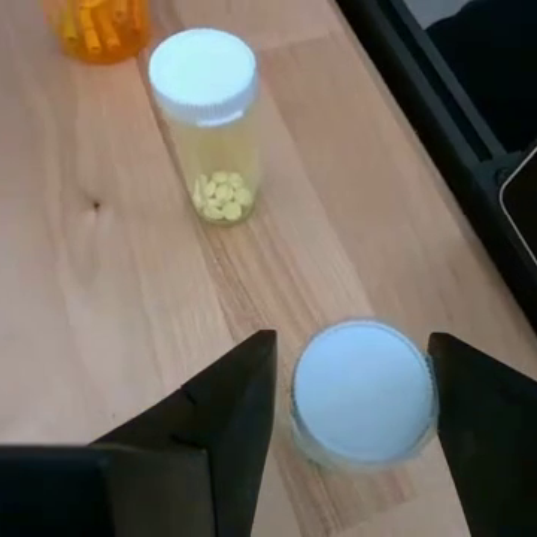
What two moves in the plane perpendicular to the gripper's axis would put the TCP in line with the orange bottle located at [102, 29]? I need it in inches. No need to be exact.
It's 4 in left and 3 in up.

